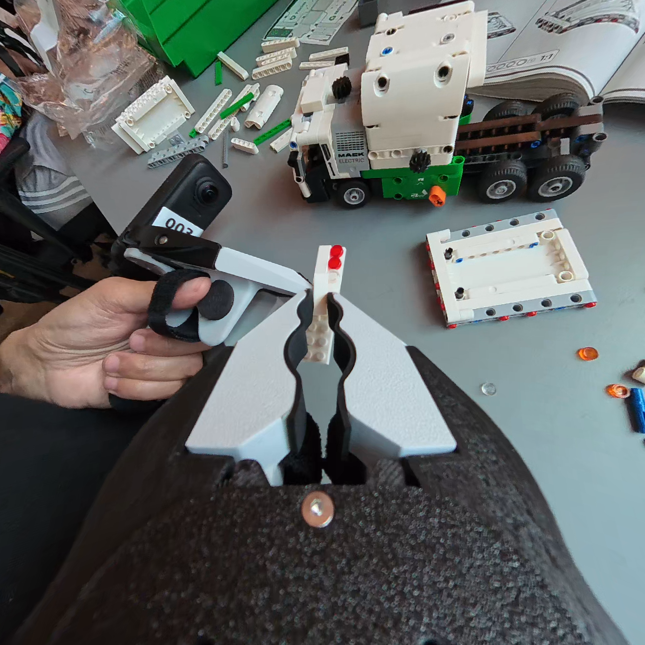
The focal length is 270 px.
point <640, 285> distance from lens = 6.6 in
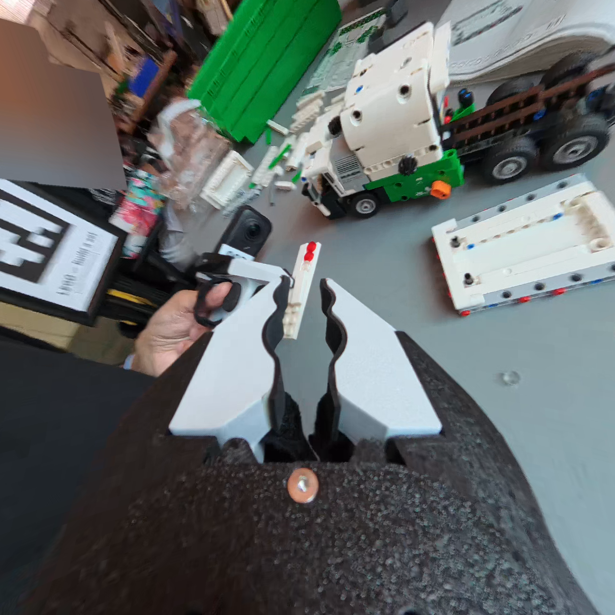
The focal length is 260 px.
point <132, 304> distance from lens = 32.1 in
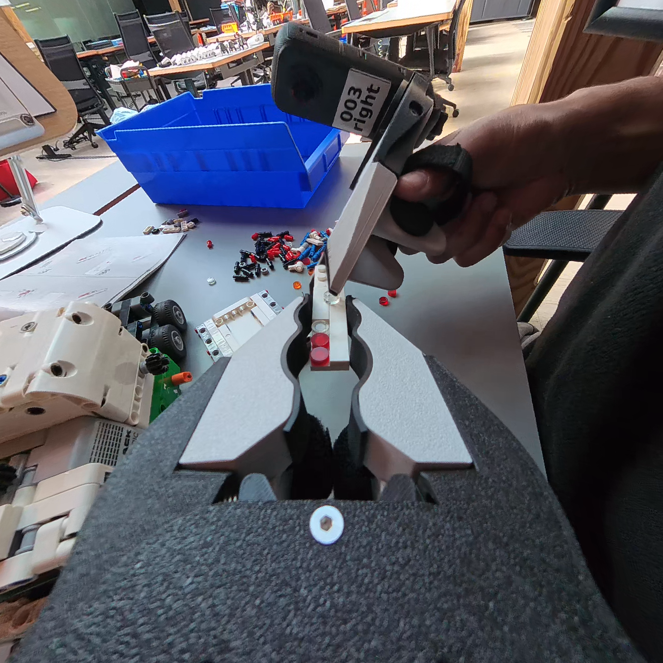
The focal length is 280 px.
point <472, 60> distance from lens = 163.5 in
